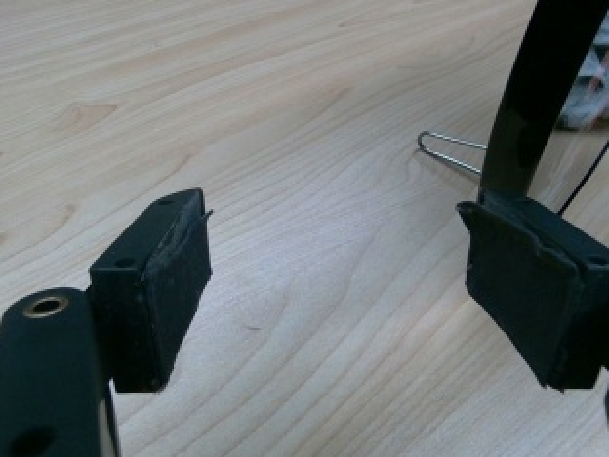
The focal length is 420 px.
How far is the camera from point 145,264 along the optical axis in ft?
0.24

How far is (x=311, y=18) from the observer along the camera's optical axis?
32.0cm

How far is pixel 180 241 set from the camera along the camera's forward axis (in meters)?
0.09

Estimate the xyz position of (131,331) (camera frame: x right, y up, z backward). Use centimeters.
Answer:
(-3.1, -1.8, -7.5)

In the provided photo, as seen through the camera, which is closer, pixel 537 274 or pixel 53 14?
pixel 537 274

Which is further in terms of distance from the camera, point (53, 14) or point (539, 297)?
point (53, 14)

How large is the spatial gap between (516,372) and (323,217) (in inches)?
4.34

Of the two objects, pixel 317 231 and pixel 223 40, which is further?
pixel 223 40

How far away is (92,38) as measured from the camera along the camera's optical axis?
0.964 ft

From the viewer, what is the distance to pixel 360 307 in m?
0.19

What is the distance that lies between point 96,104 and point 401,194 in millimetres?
189

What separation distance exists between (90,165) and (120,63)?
0.09 metres

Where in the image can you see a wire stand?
[451,149]

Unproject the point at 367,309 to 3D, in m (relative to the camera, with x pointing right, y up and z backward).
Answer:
(0.028, -0.036, -0.188)

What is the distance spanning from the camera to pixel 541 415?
16.5cm

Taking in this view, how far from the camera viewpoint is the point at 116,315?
0.244 ft

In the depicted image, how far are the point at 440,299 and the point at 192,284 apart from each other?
0.13 m

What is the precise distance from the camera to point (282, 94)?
268 mm
